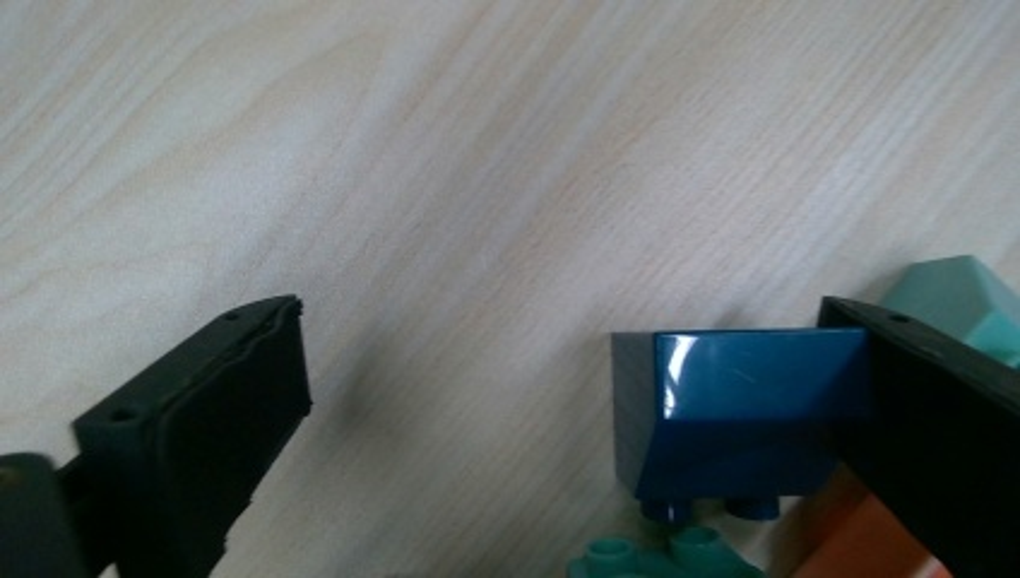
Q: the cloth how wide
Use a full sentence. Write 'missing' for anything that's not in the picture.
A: missing
Q: Find the dark blue block. Give the pixel, then the depth in cm. Write 'missing' for anything that's not in the picture.
A: (732, 410), 7.8cm
